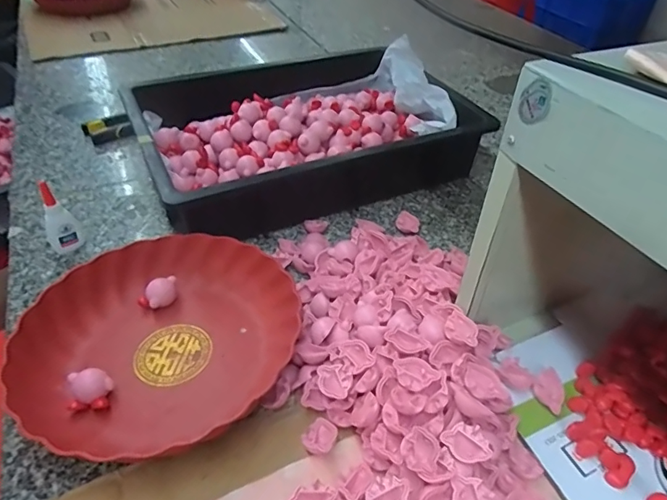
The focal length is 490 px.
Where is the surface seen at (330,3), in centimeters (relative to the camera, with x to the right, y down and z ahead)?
(-0.8, -64.7, 128.9)

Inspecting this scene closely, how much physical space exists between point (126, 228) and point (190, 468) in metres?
0.33

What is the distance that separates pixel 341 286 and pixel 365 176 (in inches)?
7.66

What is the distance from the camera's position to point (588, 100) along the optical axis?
266mm

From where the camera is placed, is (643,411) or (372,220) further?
(372,220)

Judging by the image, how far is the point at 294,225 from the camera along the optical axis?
0.62 metres

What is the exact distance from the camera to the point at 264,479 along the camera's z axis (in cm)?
38.1

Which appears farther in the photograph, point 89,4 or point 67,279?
point 89,4

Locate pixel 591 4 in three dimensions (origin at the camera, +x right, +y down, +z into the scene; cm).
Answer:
(125.3, -119.3, 231.0)

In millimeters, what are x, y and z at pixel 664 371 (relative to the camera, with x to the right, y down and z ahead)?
(293, 107, 418)

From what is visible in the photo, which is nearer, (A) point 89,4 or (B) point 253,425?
(B) point 253,425

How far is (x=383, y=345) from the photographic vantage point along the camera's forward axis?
423 mm

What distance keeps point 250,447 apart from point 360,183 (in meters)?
0.35

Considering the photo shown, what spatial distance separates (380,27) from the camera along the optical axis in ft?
3.78

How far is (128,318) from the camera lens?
1.643 ft

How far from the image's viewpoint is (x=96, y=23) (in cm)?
107.2

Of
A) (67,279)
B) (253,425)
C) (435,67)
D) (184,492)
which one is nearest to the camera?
(184,492)

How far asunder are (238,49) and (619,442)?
960 mm

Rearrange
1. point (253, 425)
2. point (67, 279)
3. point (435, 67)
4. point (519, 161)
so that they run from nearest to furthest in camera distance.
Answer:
point (519, 161)
point (253, 425)
point (67, 279)
point (435, 67)

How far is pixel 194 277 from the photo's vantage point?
54.0cm

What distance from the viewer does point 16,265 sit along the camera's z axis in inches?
22.03

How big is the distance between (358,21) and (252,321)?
36.79 inches

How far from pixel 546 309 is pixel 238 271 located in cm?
32.7
